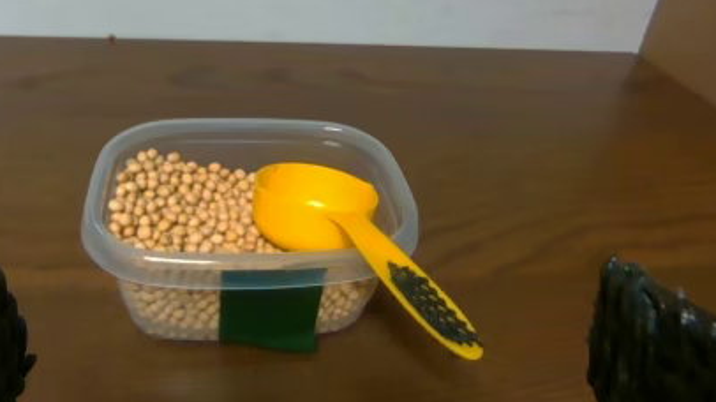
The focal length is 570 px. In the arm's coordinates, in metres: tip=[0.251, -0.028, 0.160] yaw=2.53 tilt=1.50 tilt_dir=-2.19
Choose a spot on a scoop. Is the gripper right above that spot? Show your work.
Scoop: at (357, 238)
Going straight down, the gripper lands: below the picture
Offset right in the picture ≈ 0.033 m
Offset up in the picture ≈ 0.131 m
Picture right, in the arm's axes = (cos(yaw), sin(yaw)) = (cos(2.53), sin(2.53)) = (-0.819, 0.574)
Picture up, in the arm's axes = (-sin(yaw), cos(yaw)) = (-0.574, -0.819)
Move = offset right * picture right + offset up * picture up = 0.033 * (-0.819, 0.574) + 0.131 * (-0.574, -0.819) = (-0.102, -0.088) m
New position = tip + move = (0.251, -0.028) + (-0.102, -0.088) = (0.149, -0.116) m
Distance to move = sqrt((-0.102)^2 + (-0.088)^2) = 0.135 m
Lined up (within 0.02 m)? 0.135 >= 0.02, so no
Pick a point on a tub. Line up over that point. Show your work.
Tub: at (249, 235)
Going straight down, the gripper lands: below the picture
Offset right in the picture ≈ -0.016 m
Offset up in the picture ≈ 0.159 m
Picture right, in the arm's axes = (cos(yaw), sin(yaw)) = (cos(2.53), sin(2.53)) = (-0.819, 0.574)
Picture up, in the arm's axes = (-sin(yaw), cos(yaw)) = (-0.574, -0.819)
Move = offset right * picture right + offset up * picture up = -0.016 * (-0.819, 0.574) + 0.159 * (-0.574, -0.819) = (-0.078, -0.139) m
New position = tip + move = (0.251, -0.028) + (-0.078, -0.139) = (0.173, -0.167) m
Distance to move = sqrt((-0.078)^2 + (-0.139)^2) = 0.159 m
Lined up before the move (within 0.02 m)? 0.159 >= 0.02, so no
